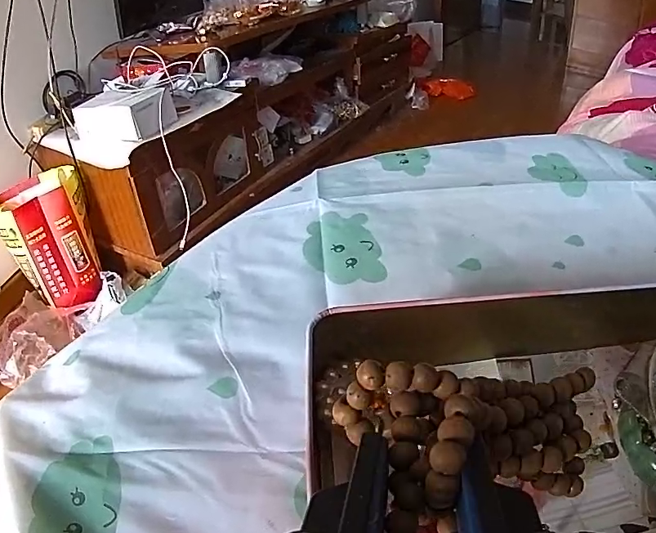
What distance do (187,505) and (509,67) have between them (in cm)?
313.0

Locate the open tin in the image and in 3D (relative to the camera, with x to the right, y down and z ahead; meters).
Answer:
[526, 299], at (0.082, 0.013, 0.198)

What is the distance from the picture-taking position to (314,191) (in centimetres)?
34.7

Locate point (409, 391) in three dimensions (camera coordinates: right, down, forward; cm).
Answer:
(2.0, 3.0, 11.9)

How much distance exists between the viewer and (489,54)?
302.7 cm

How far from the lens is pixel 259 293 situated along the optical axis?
27.2cm

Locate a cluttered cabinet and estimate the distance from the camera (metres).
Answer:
(216, 123), 1.197 metres

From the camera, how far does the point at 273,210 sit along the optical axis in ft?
1.102

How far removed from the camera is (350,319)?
0.661 ft

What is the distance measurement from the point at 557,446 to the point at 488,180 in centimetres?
25.5

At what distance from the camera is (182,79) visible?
3.880 ft

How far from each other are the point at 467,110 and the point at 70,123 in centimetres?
165.8

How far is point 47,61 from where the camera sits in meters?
1.135

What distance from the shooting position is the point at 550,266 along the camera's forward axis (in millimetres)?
278

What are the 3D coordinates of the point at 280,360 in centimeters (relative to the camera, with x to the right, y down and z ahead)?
(-2.3, 4.4, 23.6)

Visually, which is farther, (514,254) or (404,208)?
(404,208)

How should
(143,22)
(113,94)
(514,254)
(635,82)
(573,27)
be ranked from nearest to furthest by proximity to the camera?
(514,254) < (635,82) < (113,94) < (143,22) < (573,27)

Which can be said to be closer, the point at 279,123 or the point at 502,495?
the point at 502,495

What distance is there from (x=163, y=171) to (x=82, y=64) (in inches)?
19.77
